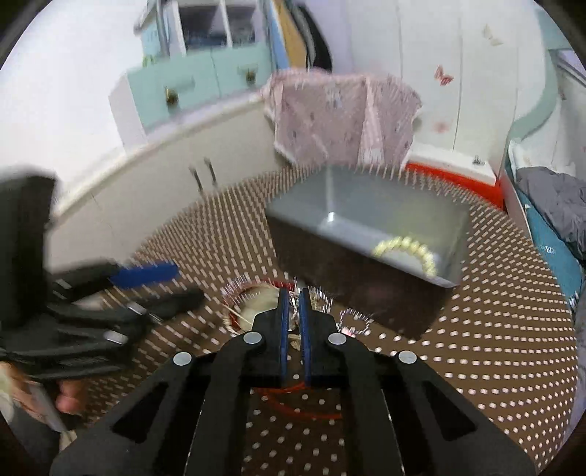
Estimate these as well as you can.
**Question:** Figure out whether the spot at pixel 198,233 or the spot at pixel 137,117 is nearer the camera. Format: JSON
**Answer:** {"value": "spot at pixel 198,233"}

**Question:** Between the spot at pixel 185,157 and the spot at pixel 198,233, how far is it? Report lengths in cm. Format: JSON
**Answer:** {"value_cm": 53.8}

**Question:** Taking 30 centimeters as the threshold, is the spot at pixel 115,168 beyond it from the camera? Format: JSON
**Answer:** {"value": true}

